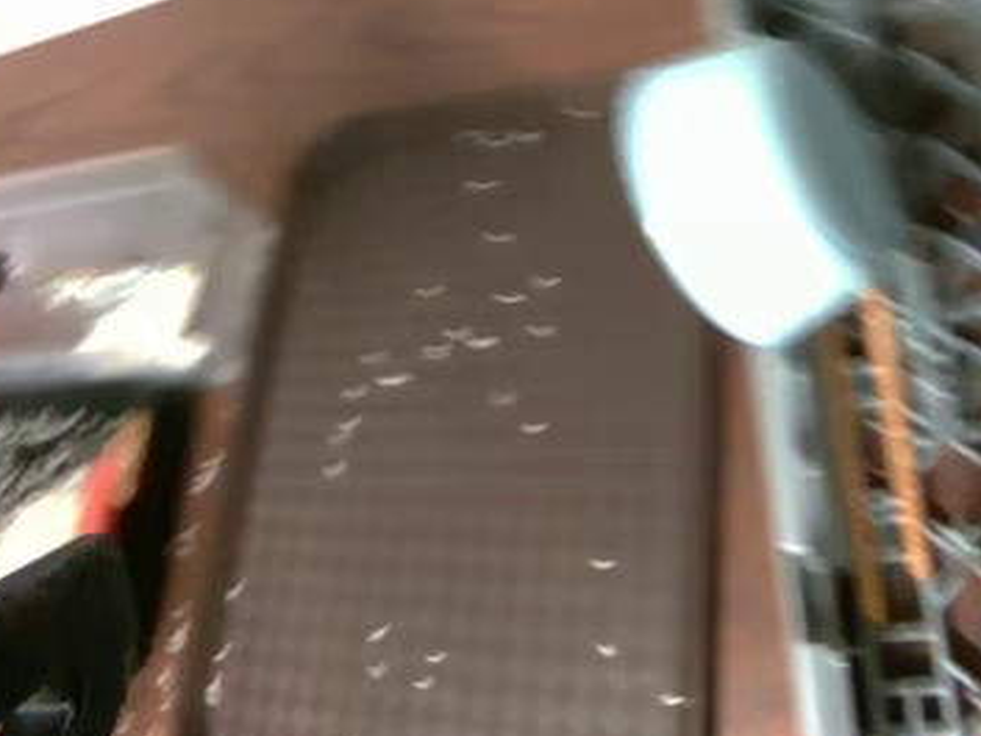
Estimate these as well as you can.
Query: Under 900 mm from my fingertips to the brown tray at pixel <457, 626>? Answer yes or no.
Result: Yes
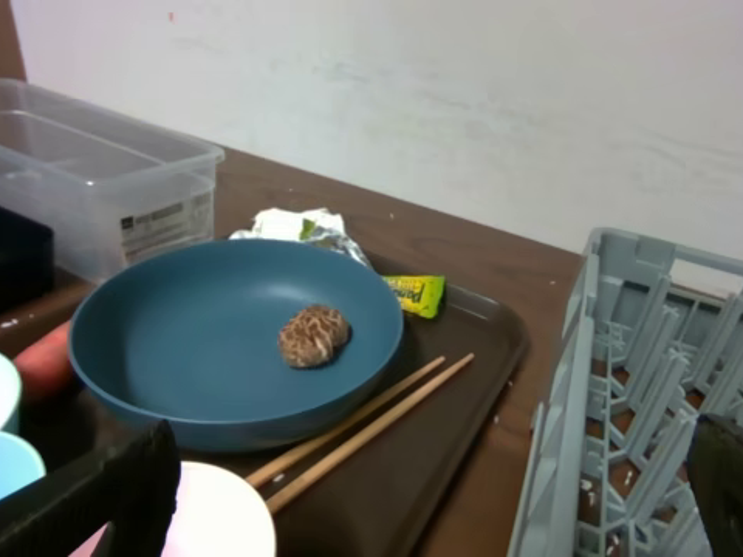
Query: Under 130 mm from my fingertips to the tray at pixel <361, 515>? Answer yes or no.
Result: No
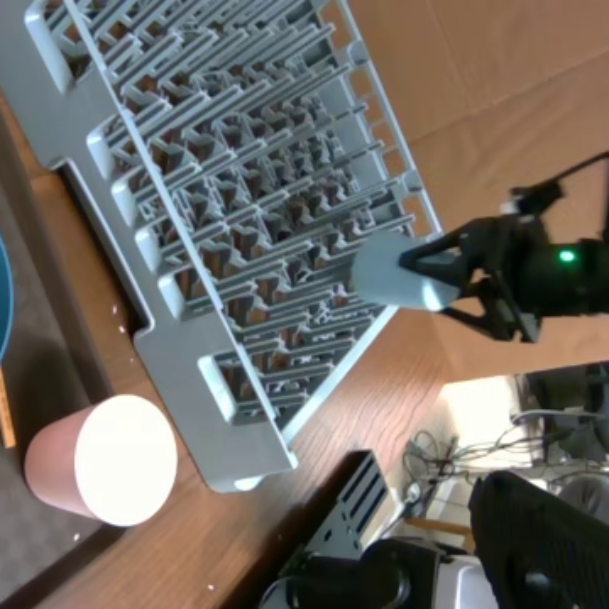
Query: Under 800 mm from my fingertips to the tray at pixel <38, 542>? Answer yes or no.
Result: Yes
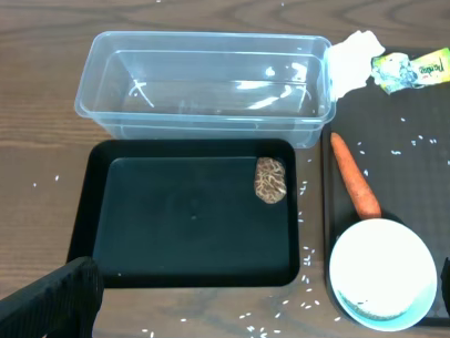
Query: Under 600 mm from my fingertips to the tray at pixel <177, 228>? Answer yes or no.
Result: Yes
